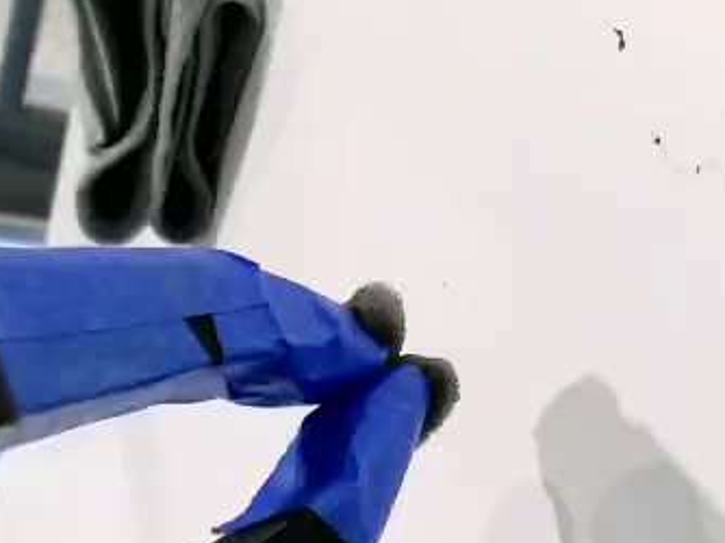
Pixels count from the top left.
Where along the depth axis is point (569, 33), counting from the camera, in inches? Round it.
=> 7
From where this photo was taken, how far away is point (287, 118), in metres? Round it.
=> 0.30
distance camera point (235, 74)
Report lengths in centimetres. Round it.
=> 34
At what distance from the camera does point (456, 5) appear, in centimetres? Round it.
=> 21
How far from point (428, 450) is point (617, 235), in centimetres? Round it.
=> 6
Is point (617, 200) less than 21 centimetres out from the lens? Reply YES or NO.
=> YES.
